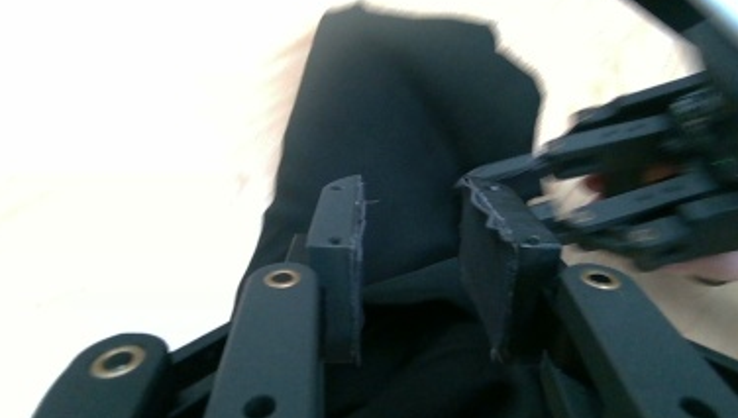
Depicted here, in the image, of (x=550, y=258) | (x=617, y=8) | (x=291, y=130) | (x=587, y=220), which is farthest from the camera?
(x=617, y=8)

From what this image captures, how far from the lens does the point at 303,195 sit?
0.210 m

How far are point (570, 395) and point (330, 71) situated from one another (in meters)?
0.216

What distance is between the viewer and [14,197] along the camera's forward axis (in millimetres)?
179

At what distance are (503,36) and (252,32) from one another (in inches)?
7.59

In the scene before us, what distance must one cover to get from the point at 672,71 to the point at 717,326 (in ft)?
0.793

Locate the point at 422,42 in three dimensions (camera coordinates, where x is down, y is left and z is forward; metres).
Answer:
(-0.098, -0.032, 0.250)

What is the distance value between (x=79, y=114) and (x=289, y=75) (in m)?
0.109

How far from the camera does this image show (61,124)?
7.85 inches

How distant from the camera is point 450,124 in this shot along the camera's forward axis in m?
0.239

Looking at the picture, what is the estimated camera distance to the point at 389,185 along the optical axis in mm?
224

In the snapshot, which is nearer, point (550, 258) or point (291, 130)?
point (550, 258)

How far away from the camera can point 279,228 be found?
20.2 centimetres

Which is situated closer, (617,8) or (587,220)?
(587,220)

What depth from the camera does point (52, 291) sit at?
166mm

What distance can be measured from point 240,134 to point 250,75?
4.3cm

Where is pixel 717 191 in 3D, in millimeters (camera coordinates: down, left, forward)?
(-7, -131, 158)

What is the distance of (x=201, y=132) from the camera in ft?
0.713

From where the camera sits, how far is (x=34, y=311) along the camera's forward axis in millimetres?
162

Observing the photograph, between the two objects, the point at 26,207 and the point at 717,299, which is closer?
the point at 26,207

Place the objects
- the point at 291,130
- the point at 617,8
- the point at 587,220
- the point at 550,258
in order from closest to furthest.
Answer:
the point at 550,258
the point at 587,220
the point at 291,130
the point at 617,8

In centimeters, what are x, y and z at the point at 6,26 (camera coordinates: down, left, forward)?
(-9.3, 18.5, 21.7)

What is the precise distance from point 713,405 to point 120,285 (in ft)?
0.620
